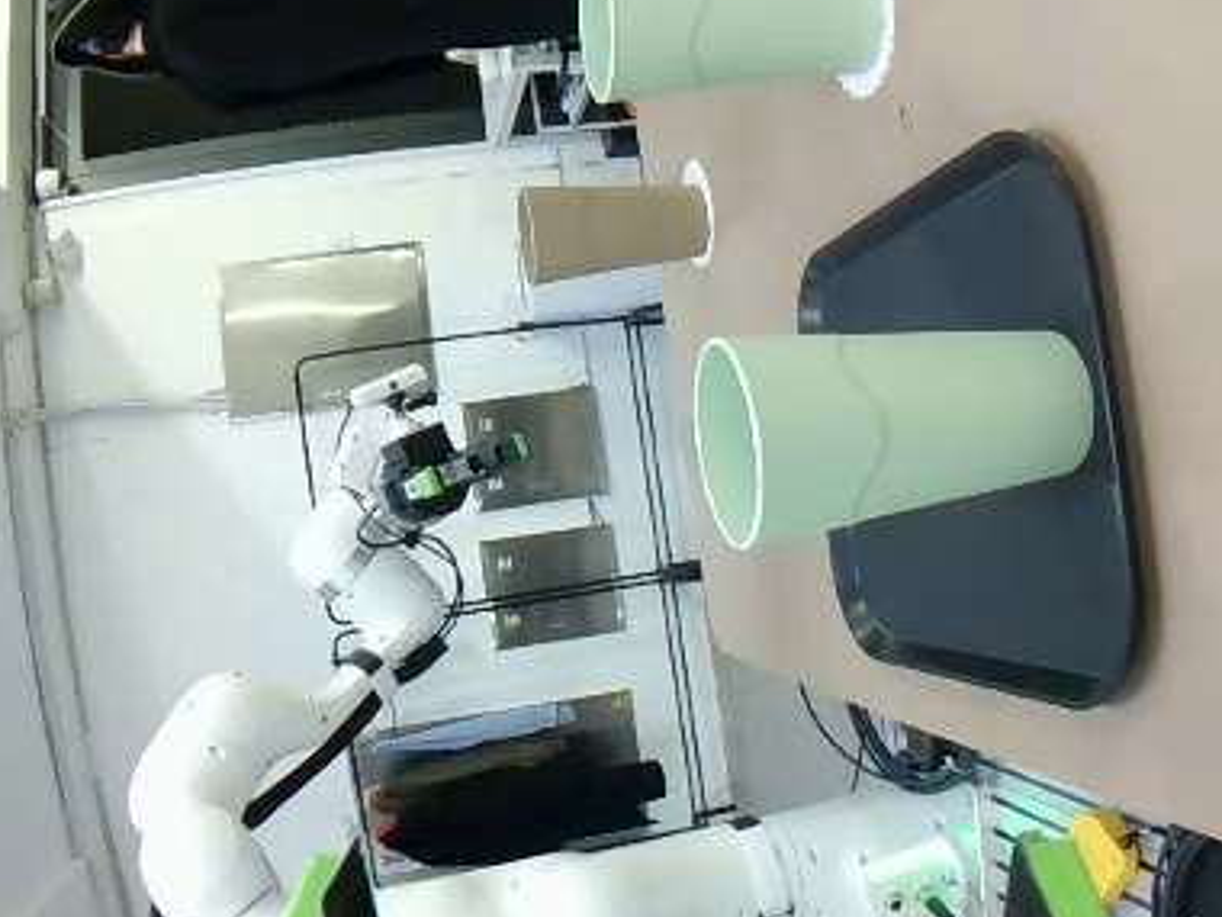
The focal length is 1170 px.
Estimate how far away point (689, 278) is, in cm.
107.0
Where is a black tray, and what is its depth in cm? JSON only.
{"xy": [1008, 593], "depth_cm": 58.0}
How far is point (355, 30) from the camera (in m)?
2.222
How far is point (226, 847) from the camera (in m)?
0.902
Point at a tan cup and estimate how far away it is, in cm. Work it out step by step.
Location: (580, 233)
Edges: (614, 188), (614, 268)
Span in pixels = 268 − 188 = 80 px
True span ≈ 6.8 cm
Distance = focal length × true span / span in pixels = 1170 × 6.8 / 80 = 99.5 cm
